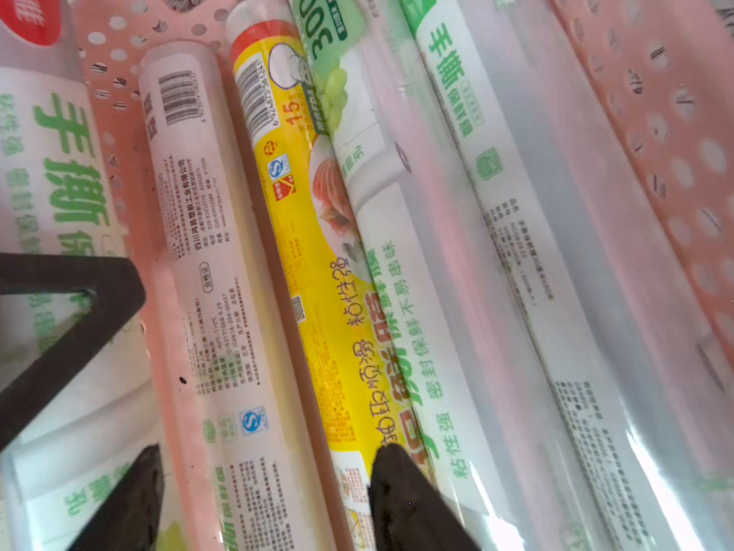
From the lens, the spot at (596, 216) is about fifteen centimetres away.
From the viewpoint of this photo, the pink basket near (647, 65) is fourteen centimetres away.
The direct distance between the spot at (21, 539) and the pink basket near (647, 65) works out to twenty-one centimetres.
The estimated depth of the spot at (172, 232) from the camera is nineteen centimetres.
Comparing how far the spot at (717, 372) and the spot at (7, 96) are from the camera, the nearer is the spot at (7, 96).
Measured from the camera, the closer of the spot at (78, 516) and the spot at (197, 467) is the spot at (78, 516).
